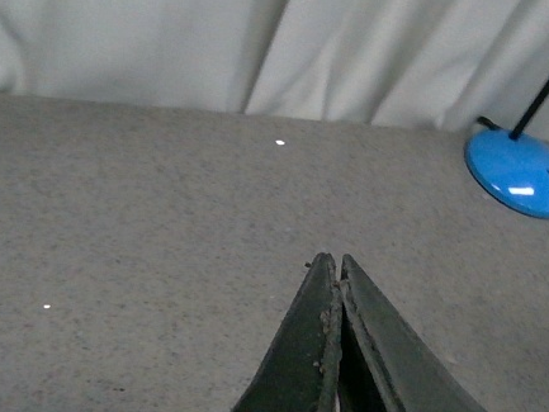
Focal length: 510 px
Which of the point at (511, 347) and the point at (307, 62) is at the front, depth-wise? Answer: The point at (511, 347).
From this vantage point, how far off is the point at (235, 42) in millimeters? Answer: 499mm.
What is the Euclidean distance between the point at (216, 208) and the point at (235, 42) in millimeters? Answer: 168mm.
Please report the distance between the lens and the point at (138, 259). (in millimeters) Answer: 420mm.
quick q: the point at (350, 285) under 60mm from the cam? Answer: No.
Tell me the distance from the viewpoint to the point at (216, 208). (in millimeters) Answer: 477mm.
